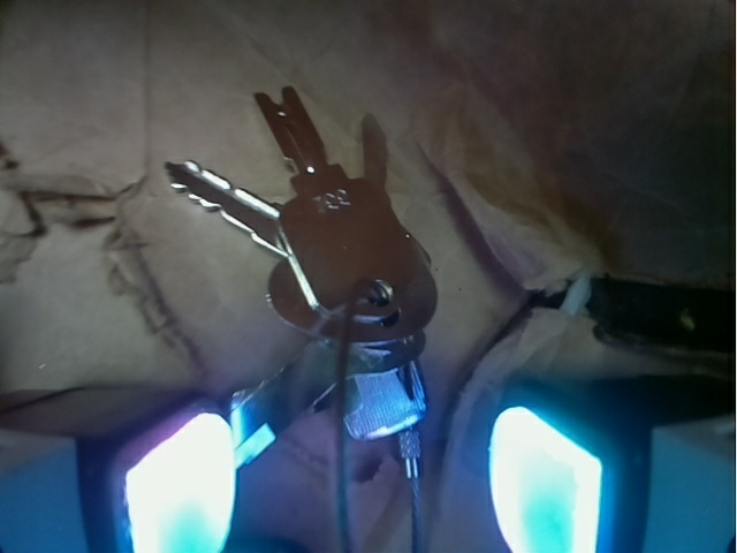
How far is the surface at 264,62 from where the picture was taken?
8.0 cm
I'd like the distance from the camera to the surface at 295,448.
7.2 cm
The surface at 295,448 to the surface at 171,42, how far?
8.5 cm
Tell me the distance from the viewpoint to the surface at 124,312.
6.5 cm
